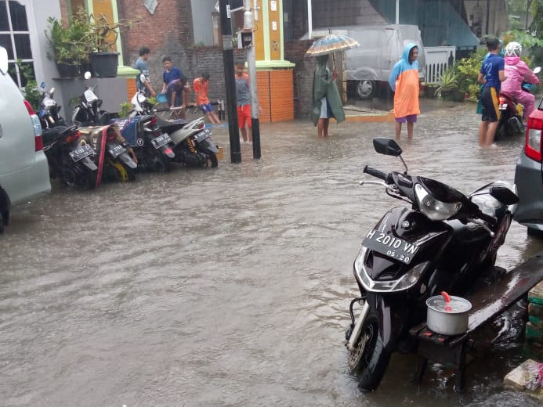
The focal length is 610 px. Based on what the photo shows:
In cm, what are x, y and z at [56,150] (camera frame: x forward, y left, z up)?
(841, 292, 72)

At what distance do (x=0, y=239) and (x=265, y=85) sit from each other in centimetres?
1061

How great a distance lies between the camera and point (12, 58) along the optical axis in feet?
34.1

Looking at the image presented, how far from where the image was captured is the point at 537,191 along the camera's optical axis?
457cm

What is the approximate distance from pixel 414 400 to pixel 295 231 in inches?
124

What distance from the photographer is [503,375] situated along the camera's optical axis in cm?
335

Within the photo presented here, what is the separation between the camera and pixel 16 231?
21.7ft

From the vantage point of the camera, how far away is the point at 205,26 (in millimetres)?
18557

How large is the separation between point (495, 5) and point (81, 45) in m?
22.0

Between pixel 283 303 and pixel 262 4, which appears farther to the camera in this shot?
pixel 262 4

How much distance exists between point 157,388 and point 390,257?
148 cm

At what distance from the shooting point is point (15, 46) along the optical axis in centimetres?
1039

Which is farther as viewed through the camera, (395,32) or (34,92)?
(395,32)

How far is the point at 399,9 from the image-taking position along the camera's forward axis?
68.9 ft

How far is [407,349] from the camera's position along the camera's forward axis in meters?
3.15

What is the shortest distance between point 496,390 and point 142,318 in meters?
2.37

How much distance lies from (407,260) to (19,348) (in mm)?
2557

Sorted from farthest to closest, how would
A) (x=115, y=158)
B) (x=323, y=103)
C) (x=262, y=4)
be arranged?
(x=262, y=4)
(x=323, y=103)
(x=115, y=158)

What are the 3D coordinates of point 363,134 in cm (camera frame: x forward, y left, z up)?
(1307, -199, 149)

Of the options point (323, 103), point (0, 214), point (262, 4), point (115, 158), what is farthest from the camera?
point (262, 4)

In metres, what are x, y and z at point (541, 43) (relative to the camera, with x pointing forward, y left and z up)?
(19.11, -8.56, 5.09)

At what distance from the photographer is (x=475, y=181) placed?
7.86m

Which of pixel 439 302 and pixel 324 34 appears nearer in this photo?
pixel 439 302
